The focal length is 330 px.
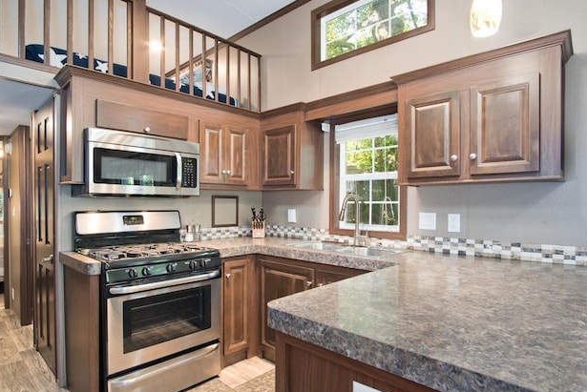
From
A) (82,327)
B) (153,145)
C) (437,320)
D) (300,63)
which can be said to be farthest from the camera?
(300,63)

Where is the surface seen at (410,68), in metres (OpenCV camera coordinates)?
(0.90, -0.98, 2.56)

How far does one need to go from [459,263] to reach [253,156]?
6.97 ft

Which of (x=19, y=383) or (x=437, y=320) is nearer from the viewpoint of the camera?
(x=437, y=320)

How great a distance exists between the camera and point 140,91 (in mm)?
2586

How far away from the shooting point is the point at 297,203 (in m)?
3.40

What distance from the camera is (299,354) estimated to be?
996 mm

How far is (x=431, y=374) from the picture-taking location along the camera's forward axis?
0.69 m

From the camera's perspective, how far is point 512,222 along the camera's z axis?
207 cm

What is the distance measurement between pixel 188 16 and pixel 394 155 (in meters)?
2.74

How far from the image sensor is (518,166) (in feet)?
5.78

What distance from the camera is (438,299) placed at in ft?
3.71

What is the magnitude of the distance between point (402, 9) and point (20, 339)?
463cm

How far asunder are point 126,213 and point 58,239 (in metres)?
0.48

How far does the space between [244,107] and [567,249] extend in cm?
312

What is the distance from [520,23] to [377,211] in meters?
1.61

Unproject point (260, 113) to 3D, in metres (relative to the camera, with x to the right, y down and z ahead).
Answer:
(-0.34, -0.85, 3.40)

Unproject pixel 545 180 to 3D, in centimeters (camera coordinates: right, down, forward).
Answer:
(142, -9, 186)

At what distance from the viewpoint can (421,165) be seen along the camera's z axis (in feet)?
6.99

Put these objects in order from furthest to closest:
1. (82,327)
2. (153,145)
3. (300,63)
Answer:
(300,63) → (153,145) → (82,327)

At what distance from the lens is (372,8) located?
290cm

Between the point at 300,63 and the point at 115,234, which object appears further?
the point at 300,63

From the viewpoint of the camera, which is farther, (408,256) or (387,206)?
(387,206)
